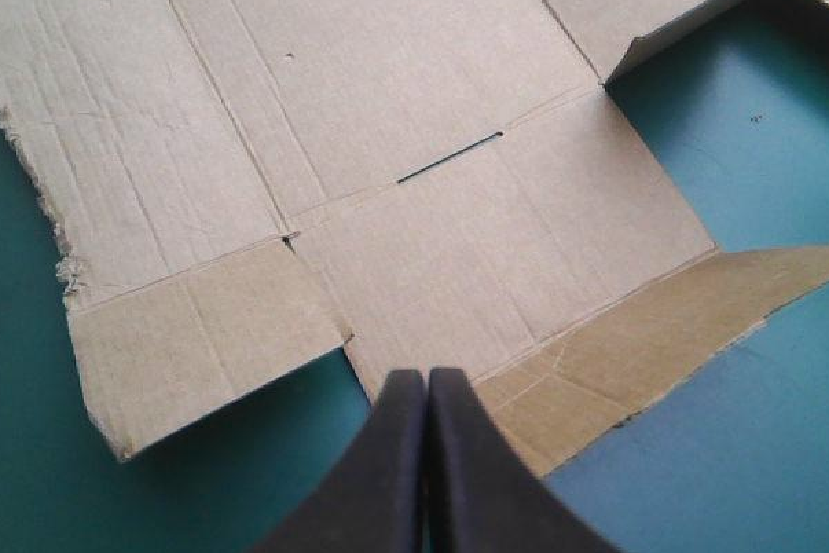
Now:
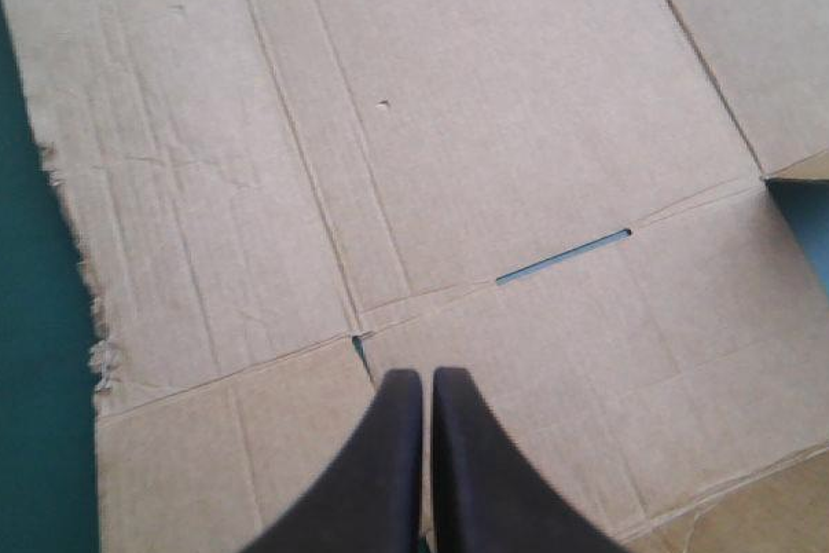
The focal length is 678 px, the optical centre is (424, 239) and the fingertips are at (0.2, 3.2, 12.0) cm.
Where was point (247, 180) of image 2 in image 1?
[178, 124]
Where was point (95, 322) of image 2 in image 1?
[58, 242]
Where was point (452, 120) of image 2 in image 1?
[348, 63]
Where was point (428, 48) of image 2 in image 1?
[321, 10]
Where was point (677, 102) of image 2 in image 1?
[527, 33]
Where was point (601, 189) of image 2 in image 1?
[475, 104]
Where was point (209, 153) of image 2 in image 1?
[143, 105]
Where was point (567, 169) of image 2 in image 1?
[445, 92]
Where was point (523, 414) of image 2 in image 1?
[429, 277]
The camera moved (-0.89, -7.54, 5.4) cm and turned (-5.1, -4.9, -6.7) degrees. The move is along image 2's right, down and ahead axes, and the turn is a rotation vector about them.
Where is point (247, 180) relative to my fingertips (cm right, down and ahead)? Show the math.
In image 1: (178, 124)
Lens distortion: small
Without the rotation = (178, 124) rotated by (5.1, 4.9, 6.7) degrees = (256, 40)
Shift in y = 40 - 180 = -140 px
Pixels from centre = 40 - 239 = -199 px
Depth = (focal length * move down - pixels from centre * move ahead) / shift = (678 * (-7.54) - (-199) * 5.4) / (-140) = (-5112.12 - (-1074.6)) / (-140) = -4037.52 / (-140) = 28.8 cm
Right of the camera = (x - centre x) * depth / focal length = (247 - 424) * 28.8 / 678 = -7.5 cm
Down from the camera = (y - centre y) * depth / focal length = (180 - 239) * 28.8 / 678 = -2.5 cm
Offset = (right, down, depth) - fingertips = (-7.5, -2.5, 28.8) - (0.2, 3.2, 12.0) = (-7.7, -5.7, 16.8) cm
Between the fingers? no
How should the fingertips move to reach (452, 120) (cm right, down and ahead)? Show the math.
In image 1: (348, 63)
Lens distortion: small
Without the rotation = (348, 63) rotated by (5.1, 4.9, 6.7) degrees = (430, -7)
Shift in y = -7 - 120 = -127 px
Pixels from centre = -7 - 239 = -246 px
Depth = (focal length * move down - pixels from centre * move ahead) / shift = (678 * (-7.54) - (-246) * 5.4) / (-127) = (-5112.12 - (-1328.4)) / (-127) = -3783.72 / (-127) = 29.8 cm
Right of the camera = (x - centre x) * depth / focal length = (452 - 424) * 29.8 / 678 = 1.2 cm
Down from the camera = (y - centre y) * depth / focal length = (120 - 239) * 29.8 / 678 = -5.2 cm
Offset = (right, down, depth) - fingertips = (1.2, -5.2, 29.8) - (0.2, 3.2, 12.0) = (1.0, -8.4, 17.8) cm
Between the fingers? no
